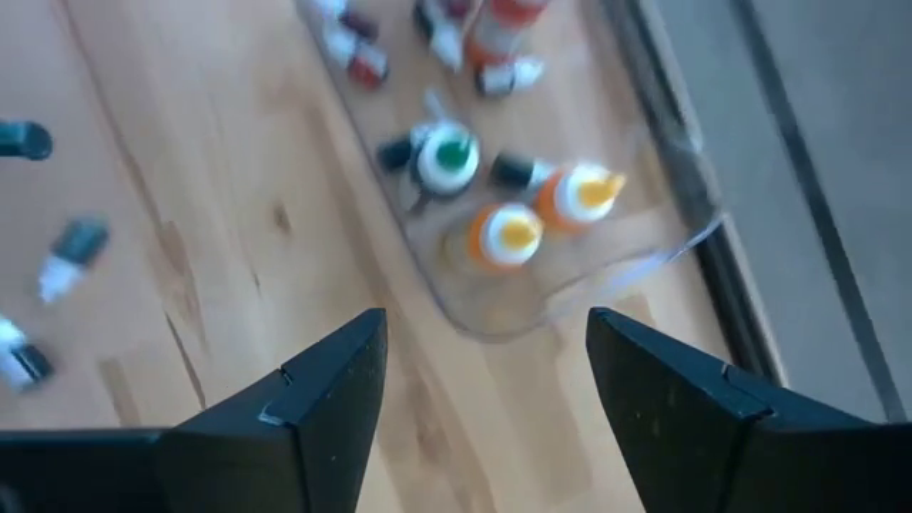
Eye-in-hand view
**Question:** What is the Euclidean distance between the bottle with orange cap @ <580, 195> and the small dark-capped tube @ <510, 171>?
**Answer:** 9.3 cm

